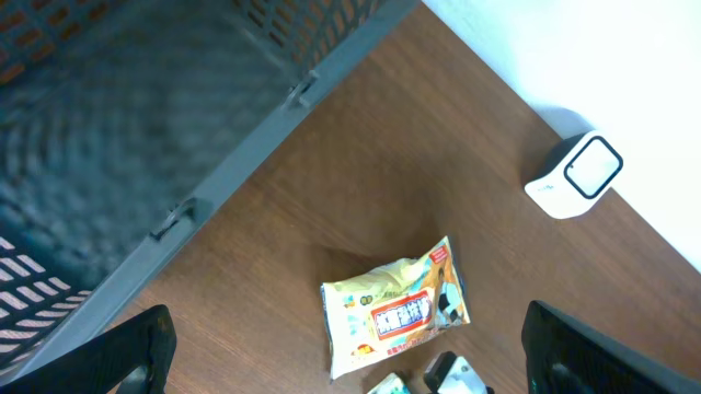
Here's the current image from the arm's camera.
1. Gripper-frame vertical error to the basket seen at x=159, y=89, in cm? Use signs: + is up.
0.2
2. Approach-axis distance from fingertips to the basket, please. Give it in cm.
37.1
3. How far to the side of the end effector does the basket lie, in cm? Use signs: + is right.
-23.4
